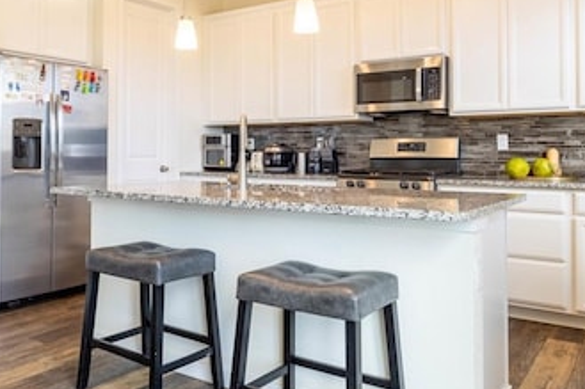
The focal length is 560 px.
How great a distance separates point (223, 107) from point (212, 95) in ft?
0.59

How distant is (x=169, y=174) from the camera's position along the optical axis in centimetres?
504

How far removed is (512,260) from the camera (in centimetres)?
353

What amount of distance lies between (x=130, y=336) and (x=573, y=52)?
3.08 metres

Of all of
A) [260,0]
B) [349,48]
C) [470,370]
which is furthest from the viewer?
[260,0]

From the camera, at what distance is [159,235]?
2.73 m

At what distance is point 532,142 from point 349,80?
4.70 feet

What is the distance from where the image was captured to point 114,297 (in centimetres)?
295

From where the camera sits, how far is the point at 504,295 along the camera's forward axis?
7.63 ft

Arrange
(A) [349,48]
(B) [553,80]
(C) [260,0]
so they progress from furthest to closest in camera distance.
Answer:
(C) [260,0]
(A) [349,48]
(B) [553,80]

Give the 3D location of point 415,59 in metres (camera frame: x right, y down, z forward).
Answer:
(0.90, -1.00, 4.01)

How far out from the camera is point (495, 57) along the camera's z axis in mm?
3753

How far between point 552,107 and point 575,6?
0.65 metres

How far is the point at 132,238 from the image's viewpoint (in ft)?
9.31

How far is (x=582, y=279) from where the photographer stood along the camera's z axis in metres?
3.33

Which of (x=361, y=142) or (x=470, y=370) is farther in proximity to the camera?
(x=361, y=142)

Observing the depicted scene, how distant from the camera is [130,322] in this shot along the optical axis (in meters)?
2.90

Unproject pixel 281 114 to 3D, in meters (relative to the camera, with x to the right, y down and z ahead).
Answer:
(-0.10, -0.71, 4.79)

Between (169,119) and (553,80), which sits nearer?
(553,80)

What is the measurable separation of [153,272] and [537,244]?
2375 millimetres

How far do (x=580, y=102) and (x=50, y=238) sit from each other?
3647 millimetres

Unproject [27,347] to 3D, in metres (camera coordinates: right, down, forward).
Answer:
(-1.41, 0.80, 3.04)

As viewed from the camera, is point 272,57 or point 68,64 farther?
point 272,57
